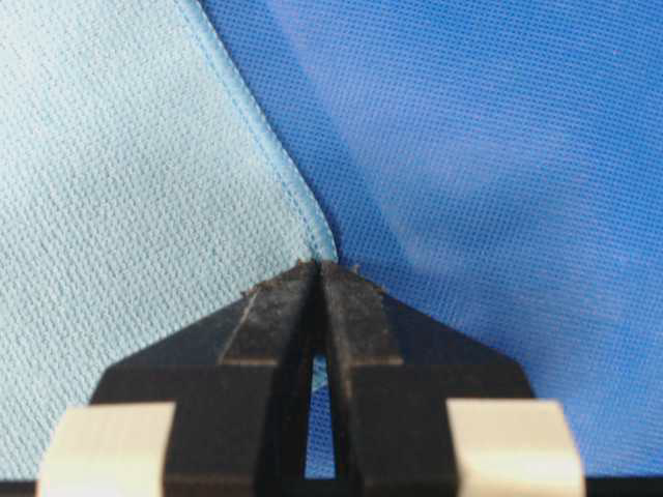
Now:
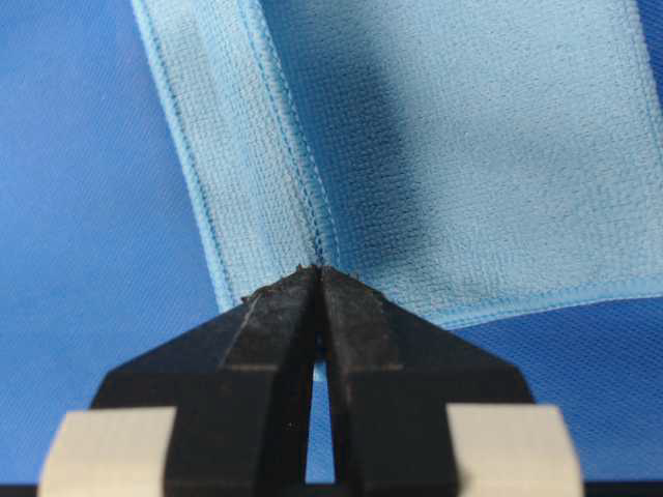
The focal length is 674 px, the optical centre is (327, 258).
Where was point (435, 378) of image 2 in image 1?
on the gripper
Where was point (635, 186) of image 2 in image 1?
out of view
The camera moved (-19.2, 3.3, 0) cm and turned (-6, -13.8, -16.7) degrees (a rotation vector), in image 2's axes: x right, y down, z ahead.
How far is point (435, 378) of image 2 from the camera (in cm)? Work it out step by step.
In image 1: it moves with the camera, so can't triangulate
Depth ~ 8.2 cm
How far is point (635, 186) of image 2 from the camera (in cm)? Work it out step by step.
In image 1: out of view, so can't triangulate
Depth ~ 17.8 cm
